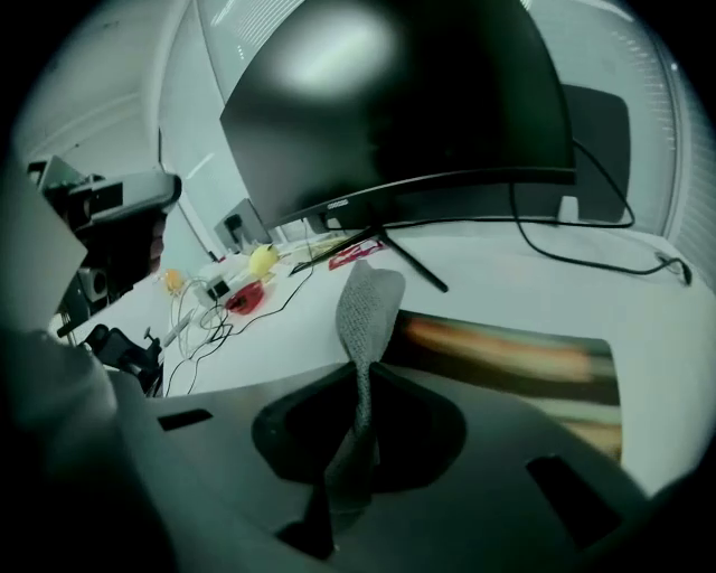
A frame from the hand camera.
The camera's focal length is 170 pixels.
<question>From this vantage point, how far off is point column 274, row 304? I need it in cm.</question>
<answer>30.4 cm</answer>
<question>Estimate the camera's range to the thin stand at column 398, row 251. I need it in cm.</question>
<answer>27.4 cm</answer>
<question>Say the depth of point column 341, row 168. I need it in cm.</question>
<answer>22.1 cm</answer>
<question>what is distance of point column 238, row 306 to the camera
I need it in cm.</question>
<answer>30.7 cm</answer>
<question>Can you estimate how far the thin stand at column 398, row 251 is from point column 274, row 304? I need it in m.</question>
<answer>0.251 m</answer>
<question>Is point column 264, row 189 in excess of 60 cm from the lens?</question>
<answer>No</answer>
